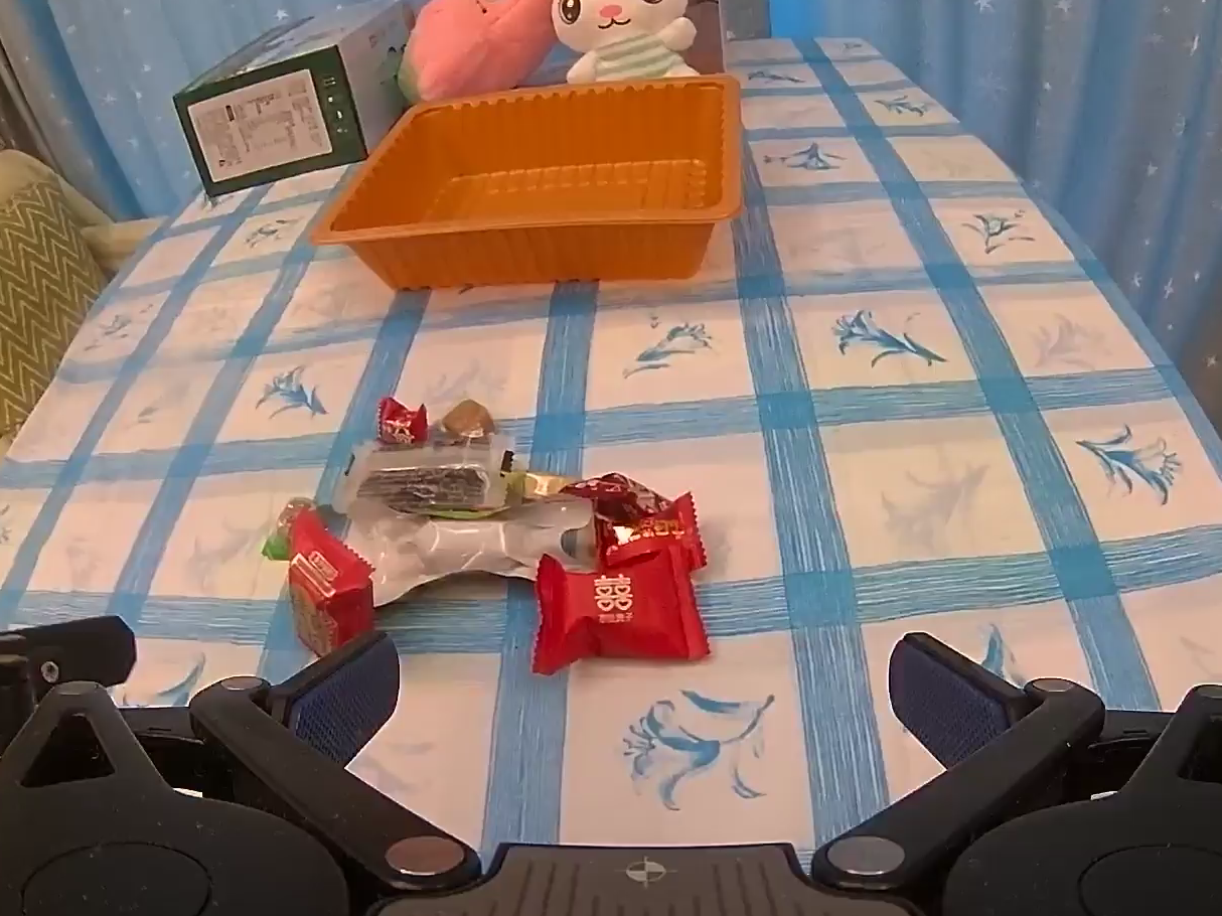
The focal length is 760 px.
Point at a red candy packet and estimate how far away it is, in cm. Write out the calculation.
Pixel: (632, 609)
Edges: (539, 613), (694, 598)
Apparent size = √((694 − 539)² + (613 − 598)²) = 156 px
Actual size ≈ 6.2 cm
Distance from the camera = focal length × actual size ÷ apparent size = 760 × 6.2 ÷ 156 = 30.2 cm
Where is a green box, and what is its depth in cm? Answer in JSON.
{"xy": [307, 96], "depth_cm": 62.6}
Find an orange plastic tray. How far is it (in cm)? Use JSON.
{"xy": [565, 182], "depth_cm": 57.2}
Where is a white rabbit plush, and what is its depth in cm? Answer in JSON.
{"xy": [615, 10], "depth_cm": 57.4}
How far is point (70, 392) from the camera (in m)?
0.480
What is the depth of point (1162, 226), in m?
0.873
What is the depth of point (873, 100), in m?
0.648
